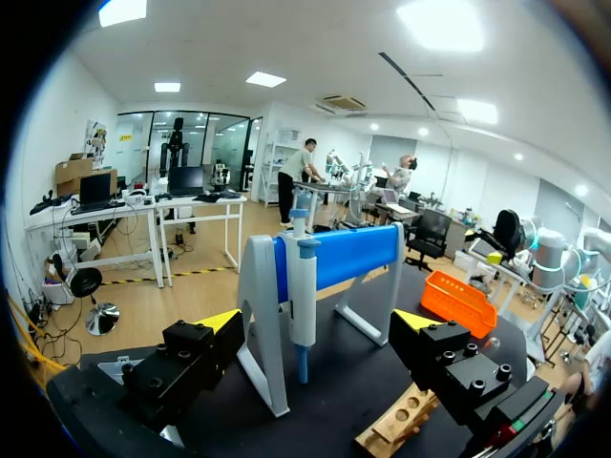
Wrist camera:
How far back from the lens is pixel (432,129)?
About 3379 millimetres.

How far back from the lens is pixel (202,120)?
About 4074 millimetres.

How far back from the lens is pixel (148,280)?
About 1396 millimetres.

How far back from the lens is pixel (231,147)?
About 4941 millimetres.

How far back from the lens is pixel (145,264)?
About 1573 millimetres.

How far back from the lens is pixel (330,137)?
About 5191 millimetres.

